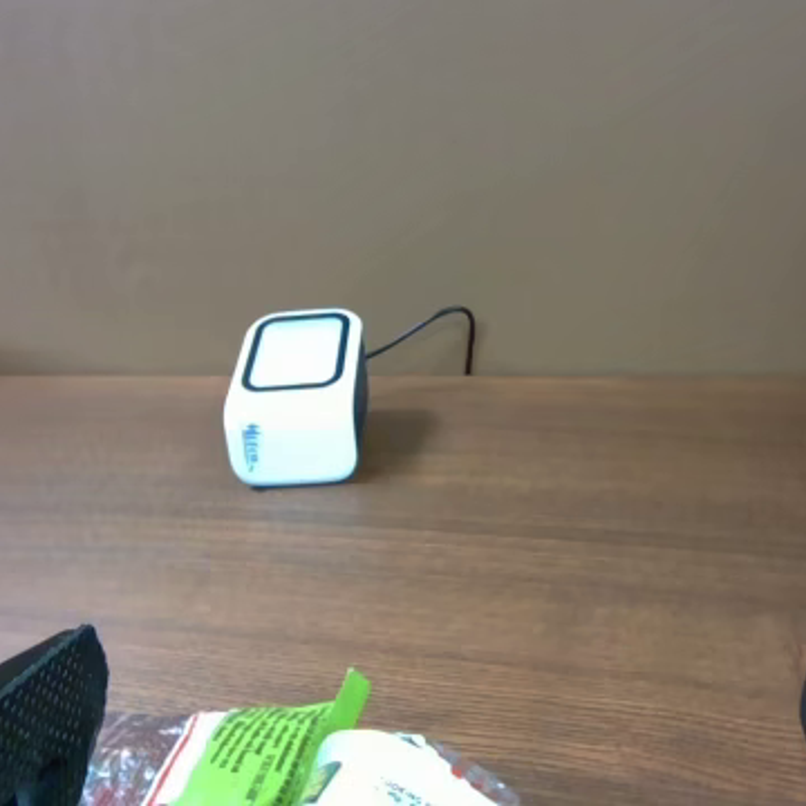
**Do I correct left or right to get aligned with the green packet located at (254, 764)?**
left

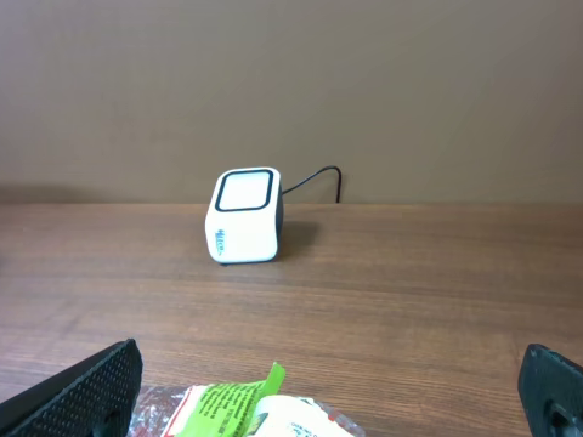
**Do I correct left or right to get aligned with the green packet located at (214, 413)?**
left

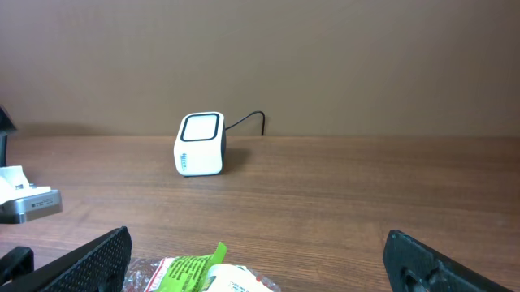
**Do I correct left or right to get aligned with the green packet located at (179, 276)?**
left

